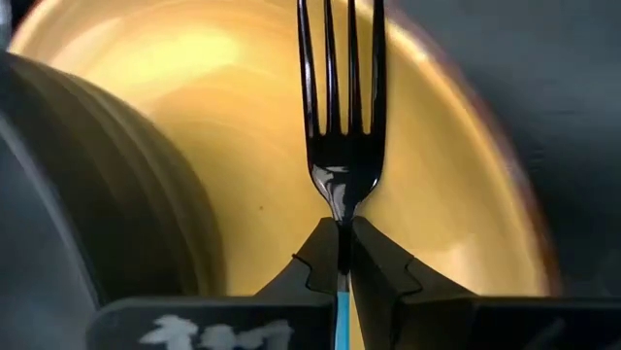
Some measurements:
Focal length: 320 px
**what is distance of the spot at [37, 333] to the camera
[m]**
0.136 m

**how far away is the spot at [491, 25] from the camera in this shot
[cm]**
9.6 cm

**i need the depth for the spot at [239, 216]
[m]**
0.130 m

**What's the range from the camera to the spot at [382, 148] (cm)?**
10.2 cm

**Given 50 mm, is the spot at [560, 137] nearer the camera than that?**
no

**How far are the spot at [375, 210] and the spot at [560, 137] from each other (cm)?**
6.1 cm

